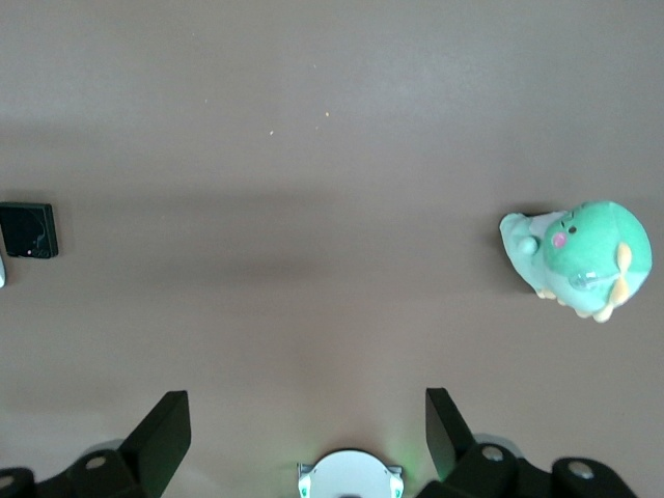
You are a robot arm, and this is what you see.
How far away does the point at [299, 158] sit from the point where this was shot? (Unit: millimeters) Roughly is fine.
569 mm

From the point at [210, 430], how far is the point at [569, 471]? (Unit: millimeters) Roughly is fine.
731 mm

Estimate depth: the point at [258, 80]. (Unit: millimeters) Roughly is fine.
541 mm

Camera distance of the point at [147, 132]? (Unit: millimeters) Roughly is fine.
566 mm

I'd like to know which is nearer the camera: the point at [586, 237] or the point at [569, 471].
the point at [569, 471]

Please tell me the depth of the point at [210, 430] as seen from the camera. (Unit: millimeters) Roughly is fine.
714 mm

What's the camera depth reading for the point at [139, 191]? (Unit: millimeters) Roughly is fine.
592 mm

Distance, the point at [147, 132] to the point at [258, 80]? (Unit: millimeters) Roughly is fine.
176 mm

